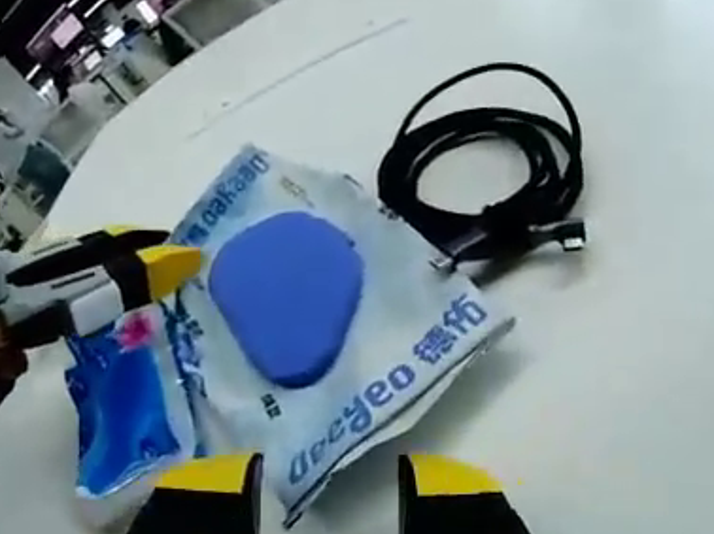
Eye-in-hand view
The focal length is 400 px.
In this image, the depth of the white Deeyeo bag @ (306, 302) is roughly eighteen centimetres.
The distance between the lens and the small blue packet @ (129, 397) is eighteen centimetres.
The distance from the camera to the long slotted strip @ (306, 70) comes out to thirty-nine centimetres.
